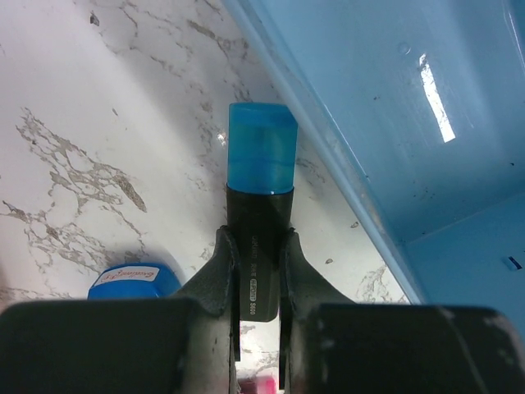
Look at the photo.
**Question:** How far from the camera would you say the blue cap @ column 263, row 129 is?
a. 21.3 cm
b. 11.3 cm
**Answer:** b. 11.3 cm

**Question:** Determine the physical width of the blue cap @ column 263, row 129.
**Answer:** 2.5 cm.

